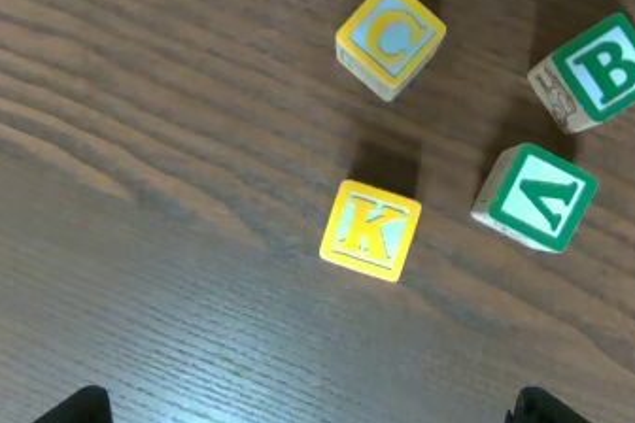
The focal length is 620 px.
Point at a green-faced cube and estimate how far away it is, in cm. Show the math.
Position in the image: (596, 76)
Edges: (572, 39), (618, 111)
Span in the image = sqrt((618 - 572)**2 + (111 - 39)**2) = 85 px
Actual span ~ 3.0 cm
Distance from the camera = focal length * actual span / span in the image = 620 * 3.0 / 85 = 21.9 cm
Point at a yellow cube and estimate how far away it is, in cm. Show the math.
Position in the image: (390, 36)
Edges: (356, 11), (420, 67)
Span in the image = sqrt((420 - 356)**2 + (67 - 11)**2) = 85 px
Actual span ~ 3.1 cm
Distance from the camera = focal length * actual span / span in the image = 620 * 3.1 / 85 = 22.6 cm
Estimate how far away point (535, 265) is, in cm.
24.5
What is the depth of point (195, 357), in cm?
25.4
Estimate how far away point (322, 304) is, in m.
0.251
